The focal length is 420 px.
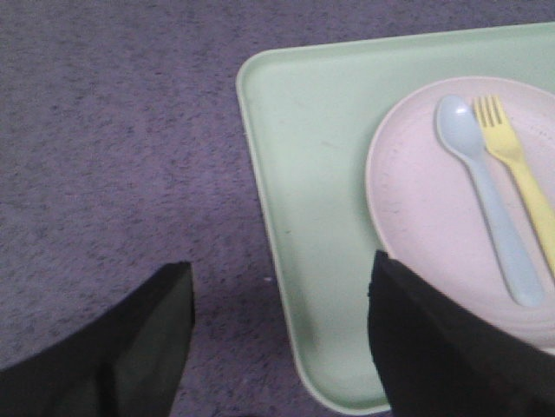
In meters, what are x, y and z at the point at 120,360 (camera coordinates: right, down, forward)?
(-0.027, 0.029, 0.073)

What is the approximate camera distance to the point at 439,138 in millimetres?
329

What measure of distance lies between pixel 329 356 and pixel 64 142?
0.778ft

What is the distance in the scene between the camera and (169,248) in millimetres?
288

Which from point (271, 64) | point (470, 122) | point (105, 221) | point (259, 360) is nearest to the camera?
point (259, 360)

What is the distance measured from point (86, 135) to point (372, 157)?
0.209 metres

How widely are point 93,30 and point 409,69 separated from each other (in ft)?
0.867

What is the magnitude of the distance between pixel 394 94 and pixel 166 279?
0.289 metres

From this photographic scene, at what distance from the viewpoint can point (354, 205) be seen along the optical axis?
30.8 centimetres

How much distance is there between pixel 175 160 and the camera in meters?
0.314

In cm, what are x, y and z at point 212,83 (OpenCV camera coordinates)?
(-5.3, -8.5, 34.3)

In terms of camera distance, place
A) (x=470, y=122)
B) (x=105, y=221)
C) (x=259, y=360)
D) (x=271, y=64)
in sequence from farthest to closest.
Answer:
(x=271, y=64) > (x=470, y=122) > (x=105, y=221) > (x=259, y=360)

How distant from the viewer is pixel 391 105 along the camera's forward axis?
342 millimetres

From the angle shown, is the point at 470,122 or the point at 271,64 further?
the point at 271,64

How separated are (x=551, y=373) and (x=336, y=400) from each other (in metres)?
0.205

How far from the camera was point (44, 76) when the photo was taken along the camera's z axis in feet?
1.093

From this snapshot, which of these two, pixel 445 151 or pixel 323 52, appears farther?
pixel 323 52

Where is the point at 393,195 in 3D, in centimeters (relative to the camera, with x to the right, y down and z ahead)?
(8.4, 0.4, 31.2)

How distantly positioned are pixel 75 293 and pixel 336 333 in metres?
0.167

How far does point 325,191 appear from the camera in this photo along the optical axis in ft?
1.020

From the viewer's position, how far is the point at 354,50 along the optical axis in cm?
35.7

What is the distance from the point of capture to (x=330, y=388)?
0.821ft

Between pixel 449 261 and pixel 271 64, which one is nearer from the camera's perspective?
pixel 449 261
